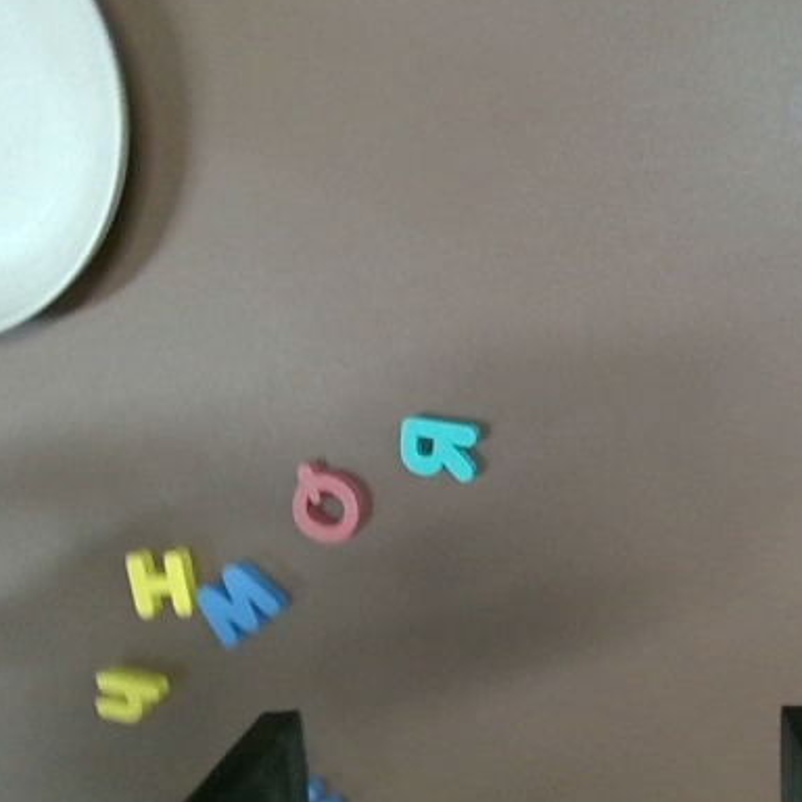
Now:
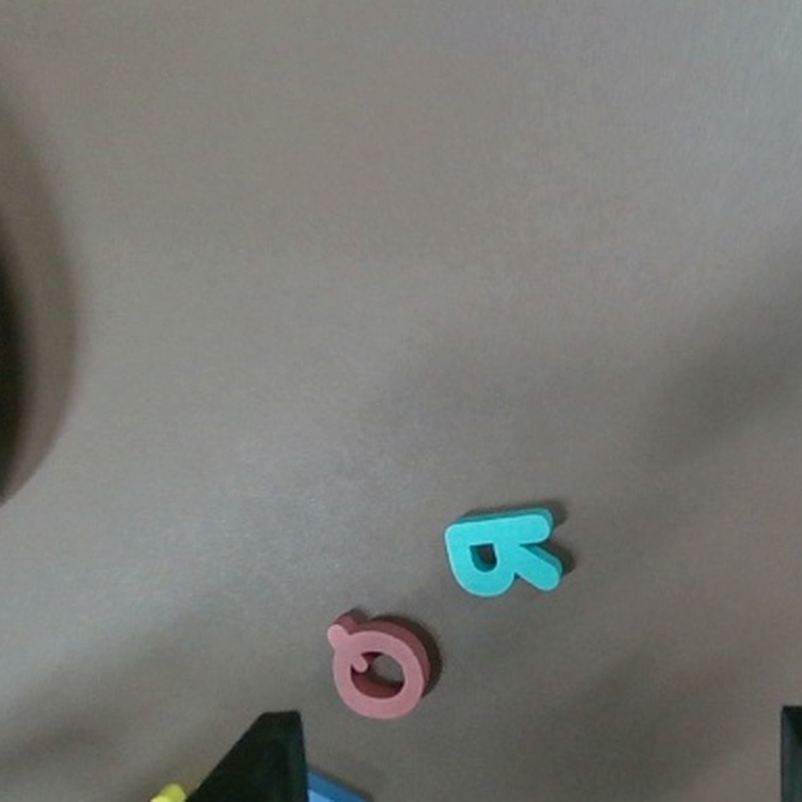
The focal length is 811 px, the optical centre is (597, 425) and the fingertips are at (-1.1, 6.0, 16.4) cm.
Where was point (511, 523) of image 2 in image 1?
[451, 428]
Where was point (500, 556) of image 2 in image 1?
[436, 449]
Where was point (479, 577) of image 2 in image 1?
[417, 459]
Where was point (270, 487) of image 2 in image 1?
[285, 355]
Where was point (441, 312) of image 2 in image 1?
[443, 272]
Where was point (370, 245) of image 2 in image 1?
[407, 211]
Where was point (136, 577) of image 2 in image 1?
[166, 391]
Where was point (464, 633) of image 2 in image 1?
[394, 497]
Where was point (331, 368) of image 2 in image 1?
[354, 286]
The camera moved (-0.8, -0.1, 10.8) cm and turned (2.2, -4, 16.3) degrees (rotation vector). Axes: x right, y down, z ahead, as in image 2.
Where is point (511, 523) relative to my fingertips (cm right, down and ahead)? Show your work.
Same point in image 1: (451, 428)
Lens distortion: small
Without the rotation = (451, 428) rotated by (-2.2, 4, -16.3) degrees = (519, 491)
Disparity in y = 491 - 523 = -32 px
Pixels from centre = 491 - 425 = 66 px
Depth = (focal length * move down - pixels from centre * move ahead) / disparity = (811 * (-0.1) - 66 * 10.8) / (-32) = (-81.1 - 712.8) / (-32) = -793.9 / (-32) = 24.8 cm
Right of the camera = (x - centre x) * depth / focal length = (511 - 597) * 24.8 / 811 = -2.6 cm
Down from the camera = (y - centre y) * depth / focal length = (523 - 425) * 24.8 / 811 = 3.0 cm
From the fingertips = (right, down, depth) - fingertips = (-2.6, 3.0, 24.8) - (-1.1, 6.0, 16.4) = (-1.5, -3.0, 8.4) cm
Between the fingers? no
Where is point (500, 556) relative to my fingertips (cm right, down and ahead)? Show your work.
Same point in image 1: (436, 449)
Lens distortion: small
Without the rotation = (436, 449) rotated by (-2.2, 4, -16.3) degrees = (510, 515)
Disparity in y = 515 - 556 = -41 px
Pixels from centre = 515 - 425 = 90 px
Depth = (focal length * move down - pixels from centre * move ahead) / disparity = (811 * (-0.1) - 90 * 10.8) / (-41) = (-81.1 - 972) / (-41) = -1053.1 / (-41) = 25.7 cm
Right of the camera = (x - centre x) * depth / focal length = (500 - 597) * 25.7 / 811 = -3.1 cm
Down from the camera = (y - centre y) * depth / focal length = (556 - 425) * 25.7 / 811 = 4.2 cm
From the fingertips = (right, down, depth) - fingertips = (-3.1, 4.2, 25.7) - (-1.1, 6.0, 16.4) = (-2.0, -1.8, 9.3) cm
Between the fingers? no
